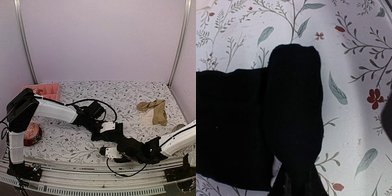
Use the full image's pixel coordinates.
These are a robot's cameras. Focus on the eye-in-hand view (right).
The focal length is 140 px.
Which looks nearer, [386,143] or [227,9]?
[386,143]

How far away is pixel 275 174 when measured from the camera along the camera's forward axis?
98 mm

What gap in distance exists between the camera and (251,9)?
5.52 inches

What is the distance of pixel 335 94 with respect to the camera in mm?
116

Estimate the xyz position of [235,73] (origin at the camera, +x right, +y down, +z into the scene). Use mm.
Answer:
(-47, -19, 104)

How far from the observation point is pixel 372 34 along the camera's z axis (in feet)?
0.415

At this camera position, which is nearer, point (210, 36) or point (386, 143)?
point (386, 143)

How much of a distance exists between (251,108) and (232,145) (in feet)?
0.104

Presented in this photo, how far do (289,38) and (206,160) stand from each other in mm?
130

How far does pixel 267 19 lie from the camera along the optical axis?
0.444 feet

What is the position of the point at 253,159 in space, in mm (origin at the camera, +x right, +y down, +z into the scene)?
(-29, 44, 90)

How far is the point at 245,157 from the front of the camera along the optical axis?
9.0 cm

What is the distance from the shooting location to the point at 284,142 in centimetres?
8.0

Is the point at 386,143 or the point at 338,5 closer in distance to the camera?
the point at 386,143

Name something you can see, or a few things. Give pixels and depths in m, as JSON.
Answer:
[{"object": "table cover", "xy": [356, 53], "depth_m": 0.123}, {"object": "black underwear", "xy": [241, 134], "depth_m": 0.092}]

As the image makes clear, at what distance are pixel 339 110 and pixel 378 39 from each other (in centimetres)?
9.4

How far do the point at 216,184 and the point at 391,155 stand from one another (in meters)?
0.170

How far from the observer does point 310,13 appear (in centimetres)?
13.5
